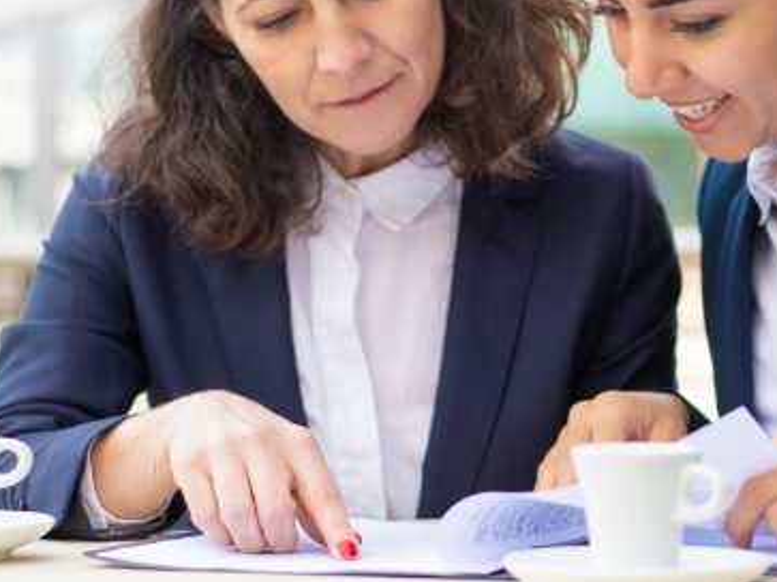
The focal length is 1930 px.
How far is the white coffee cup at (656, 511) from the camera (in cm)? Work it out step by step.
Edges: (580, 489), (730, 490)
Real size: about 8.3 cm
Apparent size = sqrt((730 - 580)^2 + (490 - 489)^2) = 150 px
Depth = focal length * real size / apparent size = 1930 * 8.3 / 150 = 106.8 cm
